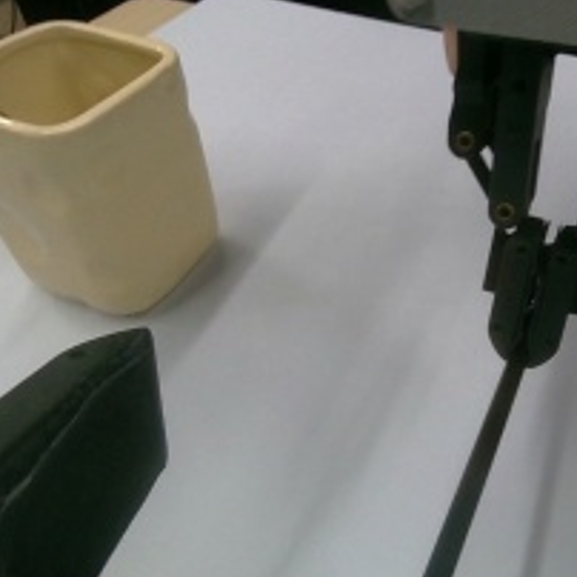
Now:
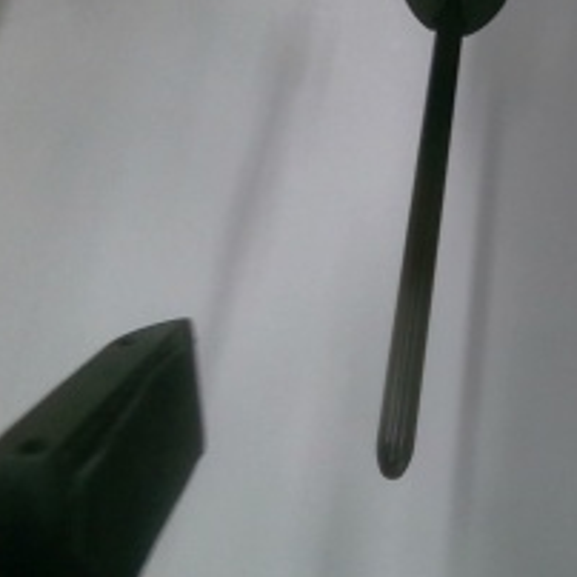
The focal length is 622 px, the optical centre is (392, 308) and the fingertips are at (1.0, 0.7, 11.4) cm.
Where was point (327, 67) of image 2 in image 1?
[433, 374]
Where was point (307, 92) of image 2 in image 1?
[415, 392]
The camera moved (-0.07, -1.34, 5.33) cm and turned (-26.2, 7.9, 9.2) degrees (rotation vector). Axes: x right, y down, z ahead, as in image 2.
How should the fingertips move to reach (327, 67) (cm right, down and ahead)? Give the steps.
Same point in image 1: (433, 374)
Lens distortion: small, but the point shifts too little to triangulate reliably
Depth ~ 22.4 cm
Right of the camera = (x - centre x) * depth / focal length = (327 - 392) * 22.4 / 622 = -2.3 cm
Down from the camera = (y - centre y) * depth / focal length = (67 - 308) * 22.4 / 622 = -8.7 cm
From the fingertips = (right, down, depth) - fingertips = (-2.3, -8.7, 22.4) - (1.0, 0.7, 11.4) = (-3.3, -9.4, 11.0) cm
Between the fingers? no
